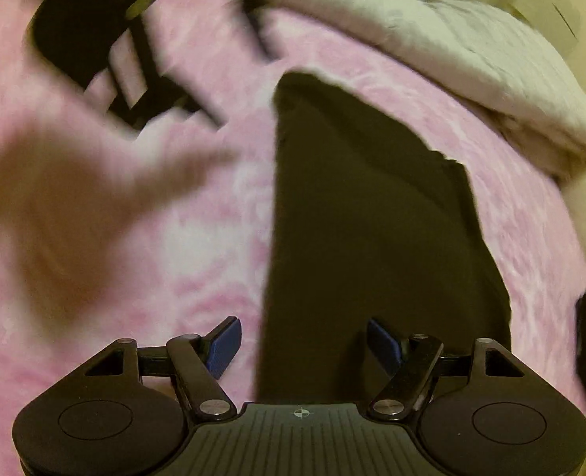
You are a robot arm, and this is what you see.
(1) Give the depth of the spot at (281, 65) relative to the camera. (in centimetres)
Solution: About 30.9 cm
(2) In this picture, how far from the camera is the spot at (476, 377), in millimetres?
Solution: About 60 mm
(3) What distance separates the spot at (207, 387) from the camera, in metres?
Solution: About 0.064 m
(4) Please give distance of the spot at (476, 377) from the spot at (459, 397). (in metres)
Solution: About 0.012 m
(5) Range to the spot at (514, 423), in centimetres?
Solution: About 4.0 cm
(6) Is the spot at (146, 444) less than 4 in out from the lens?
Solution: Yes
